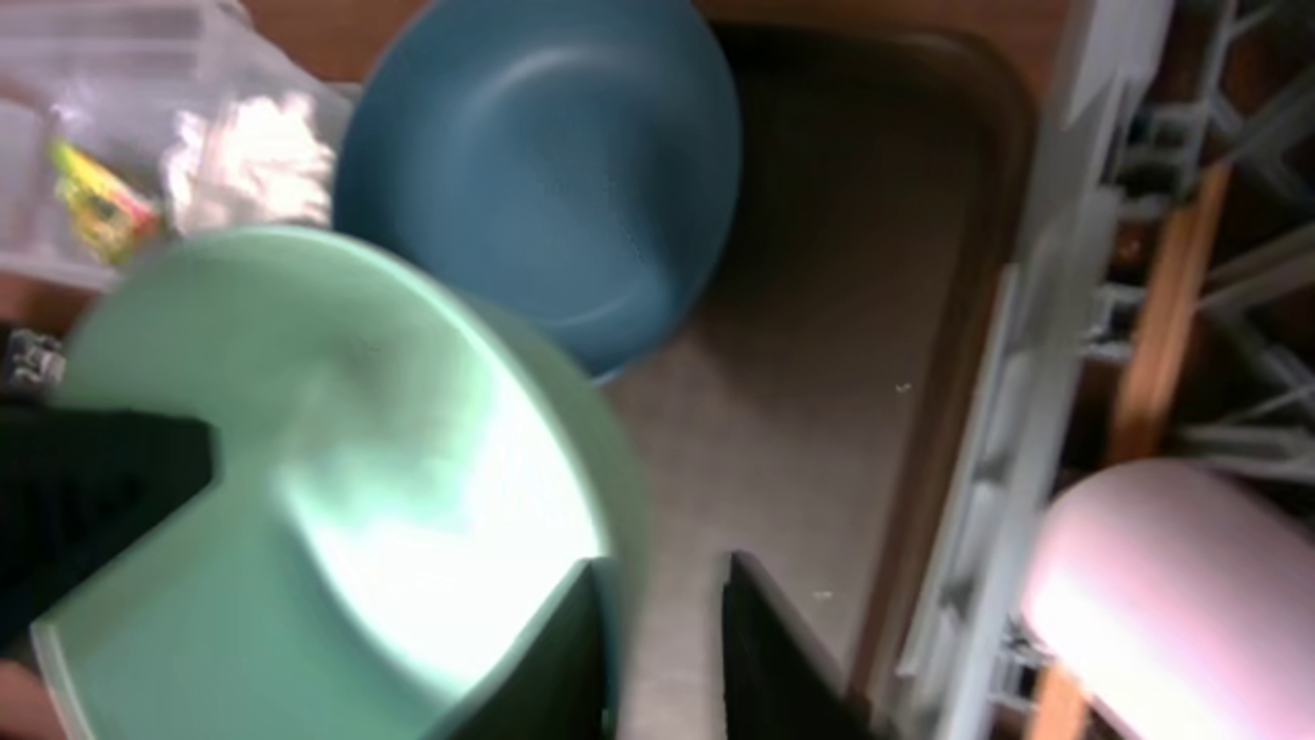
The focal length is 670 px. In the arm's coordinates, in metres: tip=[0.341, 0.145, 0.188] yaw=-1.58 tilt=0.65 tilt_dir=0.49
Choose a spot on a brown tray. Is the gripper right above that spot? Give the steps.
Brown tray: pixel (792, 410)
Where the gripper would land: (814, 507)
Offset right in the image ≈ -0.008 m
Offset up in the image ≈ 0.041 m
Image right, in the arm's axes = (cos(yaw), sin(yaw)) = (cos(-1.58), sin(-1.58)) = (-0.009, -1.000)
Image up, in the arm's axes = (-sin(yaw), cos(yaw)) = (1.000, -0.009)
Move = offset right × image right + offset up × image up = -0.008 × (-0.009, -1.000) + 0.041 × (1.000, -0.009) = (0.041, 0.008) m
Target = tip + move = (0.341, 0.145) + (0.041, 0.008) = (0.382, 0.153) m
Distance to move = √(0.041² + 0.008²) = 0.042 m
Lined up (within 0.02 m)? 0.042 ≥ 0.02, so no
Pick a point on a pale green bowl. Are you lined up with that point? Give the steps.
Pale green bowl: pixel (321, 609)
Where the gripper would land: (814, 507)
Offset right in the image ≈ -0.090 m
Offset up in the image ≈ -0.013 m
Image right, in the arm's axes = (cos(yaw), sin(yaw)) = (cos(-1.58), sin(-1.58)) = (-0.009, -1.000)
Image up, in the arm's axes = (-sin(yaw), cos(yaw)) = (1.000, -0.009)
Move = offset right × image right + offset up × image up = -0.090 × (-0.009, -1.000) + (-0.013) × (1.000, -0.009) = (-0.012, 0.090) m
Target = tip + move = (0.341, 0.145) + (-0.012, 0.090) = (0.329, 0.235) m
Distance to move = √((-0.012)² + 0.090²) = 0.091 m
Lined up (within 0.02 m)? 0.091 ≥ 0.02, so no
